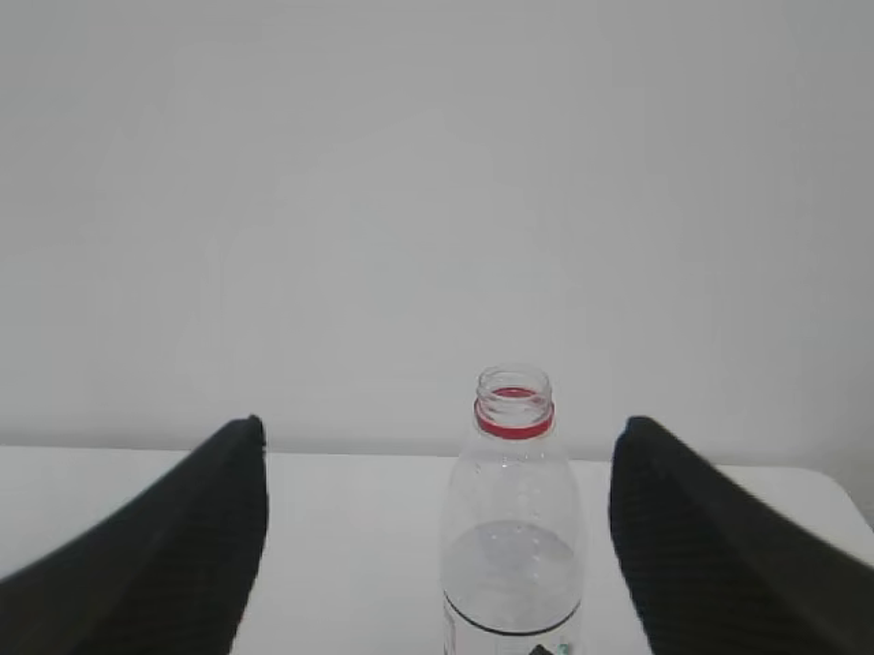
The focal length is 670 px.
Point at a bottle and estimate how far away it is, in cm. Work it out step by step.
Position in the image: (512, 546)
Opposite edges: (443, 509), (579, 509)
Apparent size = 579 - 443 = 136 px
Physical size ~ 5.7 cm
Depth = focal length * physical size / apparent size = 670 * 5.7 / 136 = 28.1 cm
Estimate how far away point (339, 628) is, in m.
0.420
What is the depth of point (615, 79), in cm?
44.6
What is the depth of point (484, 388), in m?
0.267
